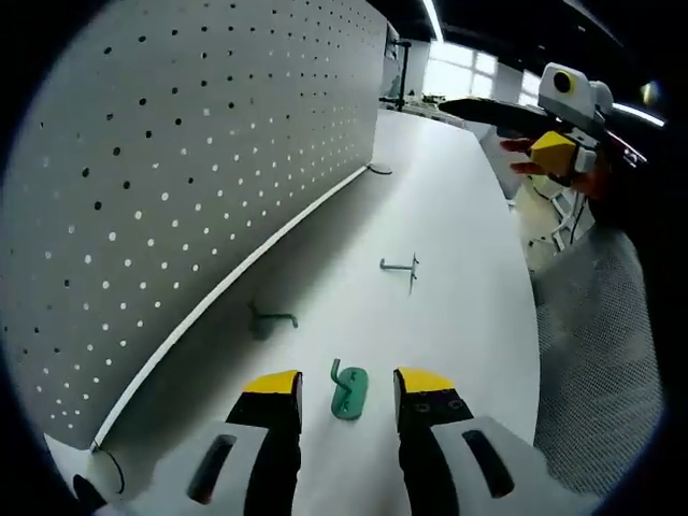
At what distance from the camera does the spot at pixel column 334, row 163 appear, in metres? about 0.348 metres
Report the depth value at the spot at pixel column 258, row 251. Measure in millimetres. about 272 millimetres
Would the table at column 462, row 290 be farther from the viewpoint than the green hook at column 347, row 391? yes
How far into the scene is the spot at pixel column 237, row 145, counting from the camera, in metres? about 0.168 metres
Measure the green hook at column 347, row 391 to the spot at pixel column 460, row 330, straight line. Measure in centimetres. about 13.2 centimetres
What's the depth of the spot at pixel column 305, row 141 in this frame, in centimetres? about 25.6 centimetres
